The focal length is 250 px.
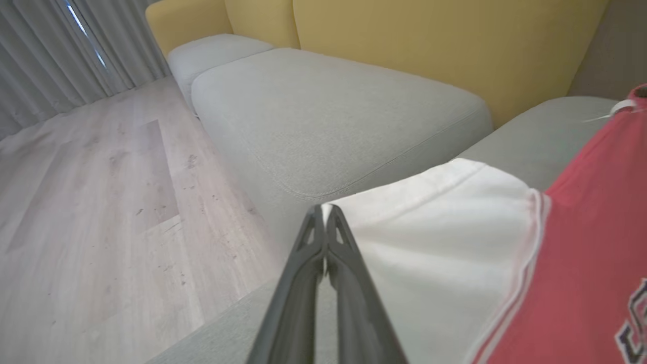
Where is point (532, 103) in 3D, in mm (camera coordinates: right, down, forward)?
(506, -217, 579)

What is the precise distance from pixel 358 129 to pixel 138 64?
315.9 cm

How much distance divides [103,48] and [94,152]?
1.628 m

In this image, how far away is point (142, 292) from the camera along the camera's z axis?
0.721 m

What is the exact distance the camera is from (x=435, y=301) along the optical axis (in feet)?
0.747

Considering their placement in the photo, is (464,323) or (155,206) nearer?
(464,323)

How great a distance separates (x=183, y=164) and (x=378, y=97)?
1.059 metres

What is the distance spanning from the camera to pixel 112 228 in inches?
37.76

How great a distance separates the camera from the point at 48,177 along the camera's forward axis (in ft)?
4.537

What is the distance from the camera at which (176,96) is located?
2079 mm

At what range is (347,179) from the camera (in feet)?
1.423

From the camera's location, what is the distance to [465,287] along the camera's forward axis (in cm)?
23.2

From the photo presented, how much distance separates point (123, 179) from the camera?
3.994 feet

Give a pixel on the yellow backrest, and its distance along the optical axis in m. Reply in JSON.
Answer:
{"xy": [430, 45], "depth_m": 0.682}

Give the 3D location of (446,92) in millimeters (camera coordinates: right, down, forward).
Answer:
(304, -249, 604)

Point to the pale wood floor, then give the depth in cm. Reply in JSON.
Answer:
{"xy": [100, 202], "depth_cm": 110.4}

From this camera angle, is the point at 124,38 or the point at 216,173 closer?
the point at 216,173

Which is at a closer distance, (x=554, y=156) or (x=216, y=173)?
(x=554, y=156)

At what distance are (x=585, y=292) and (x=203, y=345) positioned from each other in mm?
372
